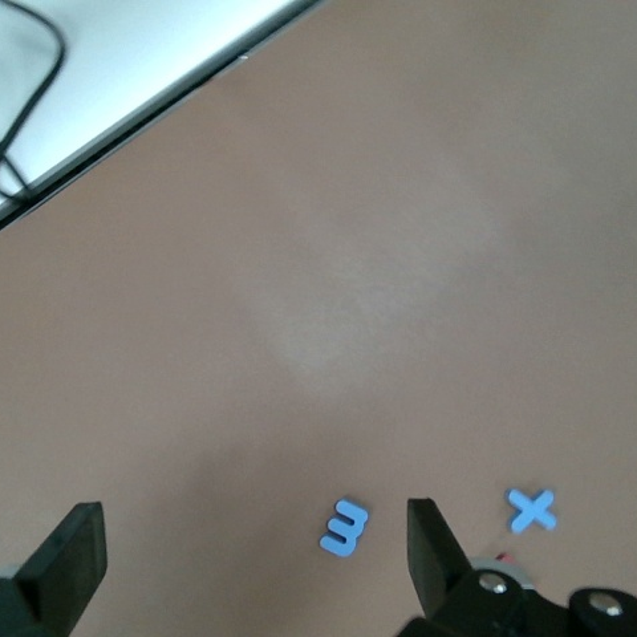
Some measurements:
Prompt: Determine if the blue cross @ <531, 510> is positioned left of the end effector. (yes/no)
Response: no

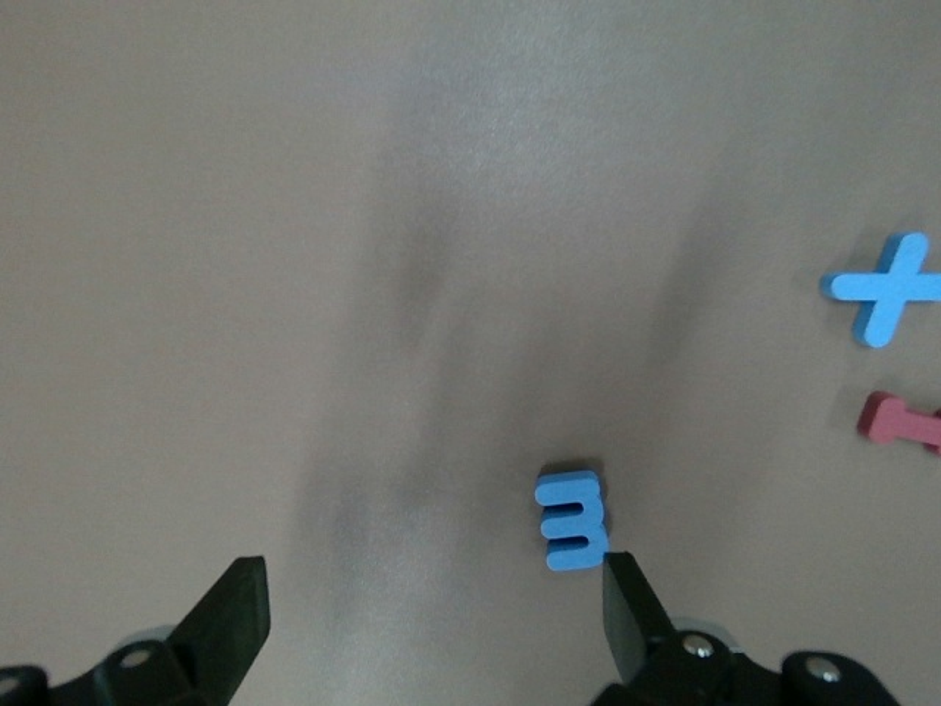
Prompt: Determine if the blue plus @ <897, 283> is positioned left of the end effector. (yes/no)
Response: no

